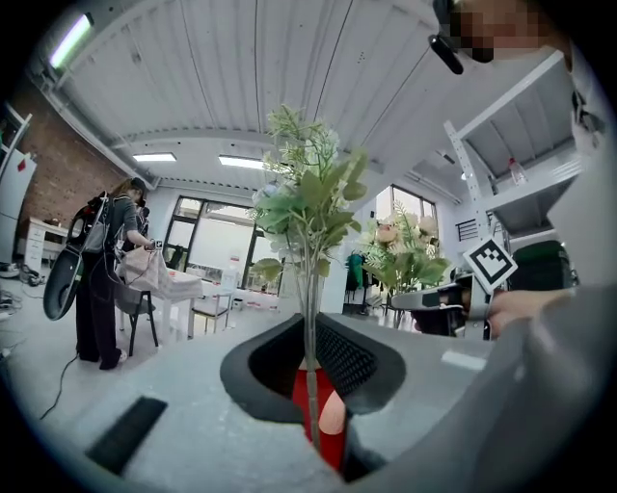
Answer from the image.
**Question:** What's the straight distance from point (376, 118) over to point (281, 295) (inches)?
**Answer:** 125.9 inches.

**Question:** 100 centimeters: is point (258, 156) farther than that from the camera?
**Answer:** Yes.

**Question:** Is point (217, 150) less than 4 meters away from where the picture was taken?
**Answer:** Yes.

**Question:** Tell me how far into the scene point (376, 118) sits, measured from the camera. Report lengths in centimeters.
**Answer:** 131.5 centimeters.

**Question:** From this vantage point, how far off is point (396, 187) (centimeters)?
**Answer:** 488.8 centimeters.

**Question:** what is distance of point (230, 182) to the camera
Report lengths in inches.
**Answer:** 123.5 inches.

